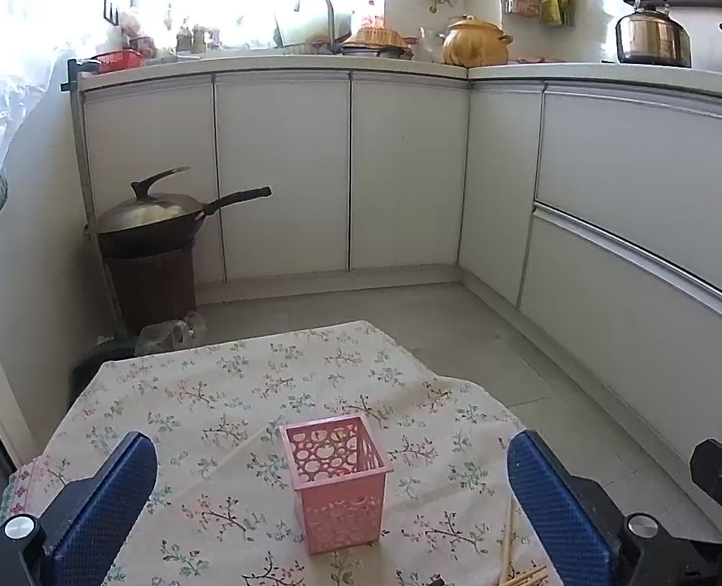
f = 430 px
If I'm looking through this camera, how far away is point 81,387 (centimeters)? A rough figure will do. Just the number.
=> 87
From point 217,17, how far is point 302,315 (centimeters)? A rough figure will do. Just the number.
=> 130
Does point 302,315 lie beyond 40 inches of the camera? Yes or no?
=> Yes
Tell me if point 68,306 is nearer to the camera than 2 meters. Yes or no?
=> Yes
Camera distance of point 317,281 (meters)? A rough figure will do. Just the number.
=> 1.44
